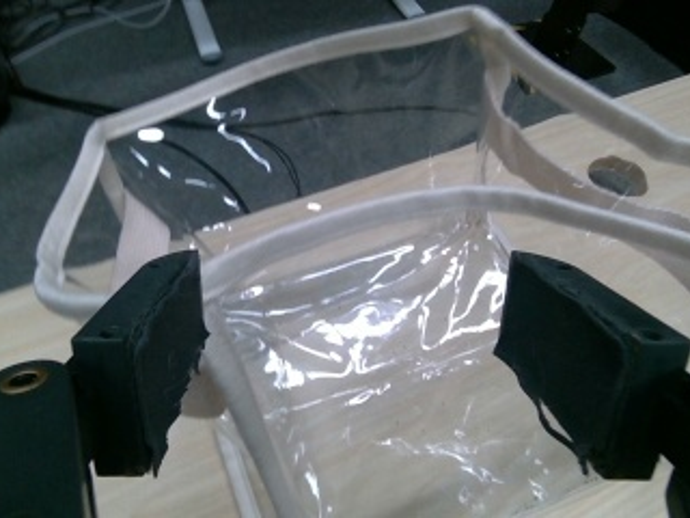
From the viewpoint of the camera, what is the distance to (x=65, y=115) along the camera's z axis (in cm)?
138.5

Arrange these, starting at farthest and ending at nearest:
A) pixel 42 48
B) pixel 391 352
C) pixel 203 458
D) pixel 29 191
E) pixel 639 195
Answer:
pixel 42 48 > pixel 29 191 > pixel 639 195 > pixel 391 352 > pixel 203 458

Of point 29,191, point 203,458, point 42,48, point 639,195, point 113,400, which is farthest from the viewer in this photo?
point 42,48

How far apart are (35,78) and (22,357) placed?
1.569m

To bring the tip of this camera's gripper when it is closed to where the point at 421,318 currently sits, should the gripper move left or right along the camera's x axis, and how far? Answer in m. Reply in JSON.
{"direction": "right", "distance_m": 0.051}

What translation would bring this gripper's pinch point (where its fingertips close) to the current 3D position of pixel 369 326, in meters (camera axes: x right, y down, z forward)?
(0.015, 0.040, 0.213)

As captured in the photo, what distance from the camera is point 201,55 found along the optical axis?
1531 mm

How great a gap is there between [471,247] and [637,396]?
0.300m

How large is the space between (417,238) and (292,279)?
102mm

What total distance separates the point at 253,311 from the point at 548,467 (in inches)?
8.22

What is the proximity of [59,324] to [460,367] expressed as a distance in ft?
0.917

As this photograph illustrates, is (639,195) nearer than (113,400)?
No

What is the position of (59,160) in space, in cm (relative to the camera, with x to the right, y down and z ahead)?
(-81.5, -28.0, 127.6)

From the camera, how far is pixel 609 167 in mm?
440

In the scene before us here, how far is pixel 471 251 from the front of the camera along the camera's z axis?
362mm

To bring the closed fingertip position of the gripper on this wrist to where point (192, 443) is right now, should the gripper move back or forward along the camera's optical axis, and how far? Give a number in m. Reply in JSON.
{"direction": "forward", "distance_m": 0.166}

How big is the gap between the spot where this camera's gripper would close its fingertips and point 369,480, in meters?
0.204

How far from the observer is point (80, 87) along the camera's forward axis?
1460 mm

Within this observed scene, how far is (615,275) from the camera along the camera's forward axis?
1.217 ft

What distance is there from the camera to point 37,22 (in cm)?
165.3

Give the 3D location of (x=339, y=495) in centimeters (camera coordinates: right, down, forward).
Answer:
(-0.3, 13.7, 27.1)

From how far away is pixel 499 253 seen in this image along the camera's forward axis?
0.364 metres

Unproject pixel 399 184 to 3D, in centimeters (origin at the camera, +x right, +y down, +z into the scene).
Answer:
(4.7, -6.4, 41.0)

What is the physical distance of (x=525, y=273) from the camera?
3.79 inches

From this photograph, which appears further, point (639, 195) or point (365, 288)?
point (639, 195)

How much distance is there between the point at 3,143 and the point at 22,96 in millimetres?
209

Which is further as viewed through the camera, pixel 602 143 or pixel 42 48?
pixel 42 48
